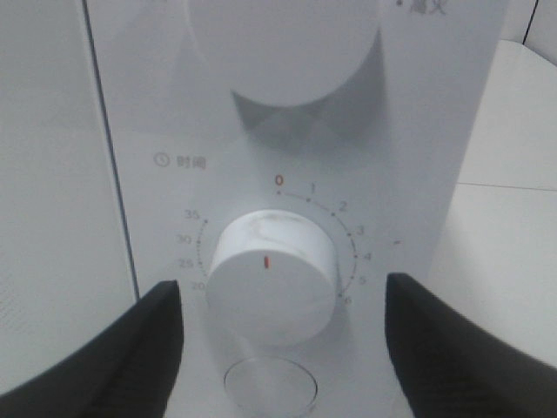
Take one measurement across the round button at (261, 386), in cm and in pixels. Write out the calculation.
Physical size ≈ 3.6 cm
Endpoints: (224, 386), (317, 386)
Size in the image = 317 - 224 = 93 px
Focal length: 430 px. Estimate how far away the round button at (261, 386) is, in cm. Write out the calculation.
Depth = focal length × physical size / size in the image = 430 × 3.6 / 93 = 16.6 cm
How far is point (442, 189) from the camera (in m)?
0.117
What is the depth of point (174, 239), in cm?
13.4
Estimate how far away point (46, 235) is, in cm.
13.8
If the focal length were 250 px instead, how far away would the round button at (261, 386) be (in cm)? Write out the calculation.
Depth = focal length × physical size / size in the image = 250 × 3.6 / 93 = 9.7 cm
